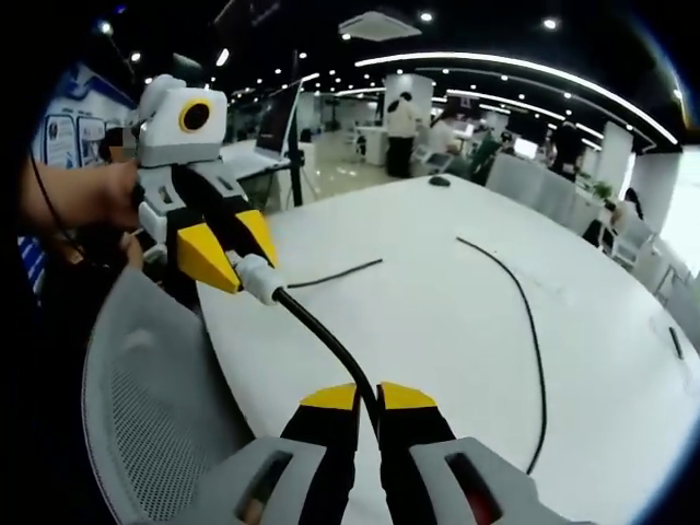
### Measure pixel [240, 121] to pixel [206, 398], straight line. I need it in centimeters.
Close to 602.7cm.

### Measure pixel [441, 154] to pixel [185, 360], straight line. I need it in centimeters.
Close to 329.7cm.

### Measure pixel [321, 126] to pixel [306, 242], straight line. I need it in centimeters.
Close to 566.6cm.

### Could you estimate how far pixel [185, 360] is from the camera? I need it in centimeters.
Estimated at 22.3cm.

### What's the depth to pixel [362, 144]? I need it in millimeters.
Close to 4084mm.

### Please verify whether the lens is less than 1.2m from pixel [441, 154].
no

